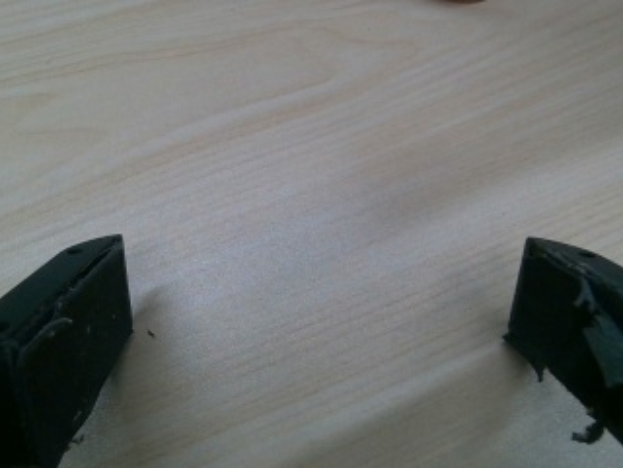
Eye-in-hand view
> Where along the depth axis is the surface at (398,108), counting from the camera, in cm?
I'd estimate 13.1 cm.
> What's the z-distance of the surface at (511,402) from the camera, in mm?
It's 94 mm away.
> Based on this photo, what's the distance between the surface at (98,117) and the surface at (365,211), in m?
Around 0.084 m, point to point.
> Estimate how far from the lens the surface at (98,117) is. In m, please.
0.123 m, roughly.
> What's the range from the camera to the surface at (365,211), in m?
0.114 m.
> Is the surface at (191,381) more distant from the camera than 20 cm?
no
